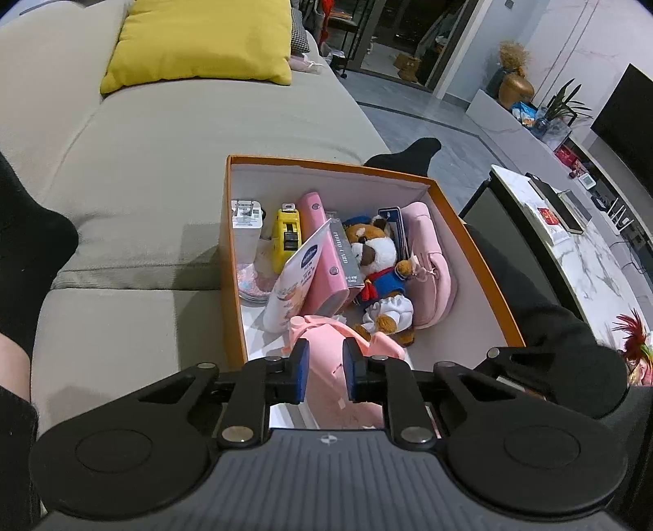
<question>Looking at this photo, what's the depth of the yellow cushion at (200, 41) (millimetres)? Answer in JSON.</question>
<answer>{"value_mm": 464}</answer>
<question>Is point (110, 384) at a shallower depth than point (573, 146)? Answer in JSON.</question>
<answer>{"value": true}</answer>
<question>How far off is the orange box at (469, 249) from whoever took this picture (millimetres)? Answer in JSON.</question>
<answer>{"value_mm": 260}</answer>
<question>Looking at this photo, what's the depth of point (436, 97) (millimetres)? Answer in JSON.</question>
<answer>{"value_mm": 2237}</answer>
<question>Find out if point (245, 147) is farther than 500 mm from the camera
Answer in JSON.</question>
<answer>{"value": false}</answer>
<question>How far from the camera would you say point (151, 380) is (millimetres)? Answer in JSON.</question>
<answer>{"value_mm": 216}</answer>
